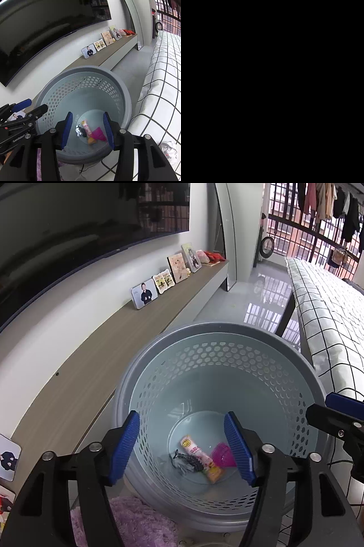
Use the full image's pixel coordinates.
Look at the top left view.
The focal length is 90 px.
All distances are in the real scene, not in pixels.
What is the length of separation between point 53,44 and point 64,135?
0.81m

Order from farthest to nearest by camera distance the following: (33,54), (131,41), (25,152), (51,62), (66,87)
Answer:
(131,41)
(51,62)
(33,54)
(66,87)
(25,152)

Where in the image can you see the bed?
[170, 86]

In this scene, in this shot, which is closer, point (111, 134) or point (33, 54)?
point (111, 134)

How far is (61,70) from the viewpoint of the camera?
85.5 cm

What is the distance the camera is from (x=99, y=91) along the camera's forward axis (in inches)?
12.11

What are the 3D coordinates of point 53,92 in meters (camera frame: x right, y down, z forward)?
(-0.128, 0.007, 0.276)

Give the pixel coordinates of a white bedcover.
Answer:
(170, 78)

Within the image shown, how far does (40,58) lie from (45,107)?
68.4 cm

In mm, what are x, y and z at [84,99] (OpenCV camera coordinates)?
(-28, 38, 365)

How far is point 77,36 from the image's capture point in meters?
0.78

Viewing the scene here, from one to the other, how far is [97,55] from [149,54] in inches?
49.86

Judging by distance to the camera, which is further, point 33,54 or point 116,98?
point 33,54

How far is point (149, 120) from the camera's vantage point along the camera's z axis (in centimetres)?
9.9

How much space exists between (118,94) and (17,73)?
77.2cm

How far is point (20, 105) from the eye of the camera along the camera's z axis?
0.15 meters

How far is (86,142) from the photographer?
0.34 meters

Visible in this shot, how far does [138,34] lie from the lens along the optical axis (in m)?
1.34

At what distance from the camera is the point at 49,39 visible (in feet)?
1.77
